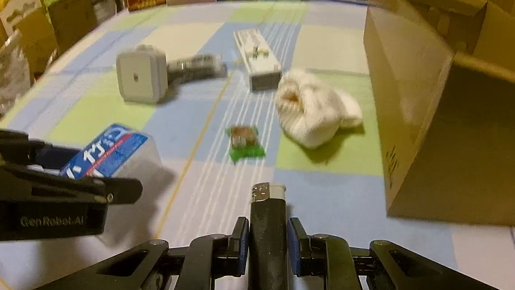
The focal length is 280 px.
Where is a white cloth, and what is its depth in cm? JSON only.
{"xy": [312, 109], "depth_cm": 21.1}
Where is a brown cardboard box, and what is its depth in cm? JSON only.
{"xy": [467, 88], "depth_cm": 10.6}
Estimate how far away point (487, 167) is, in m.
0.133
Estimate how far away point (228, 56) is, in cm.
37.7
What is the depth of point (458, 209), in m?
0.167
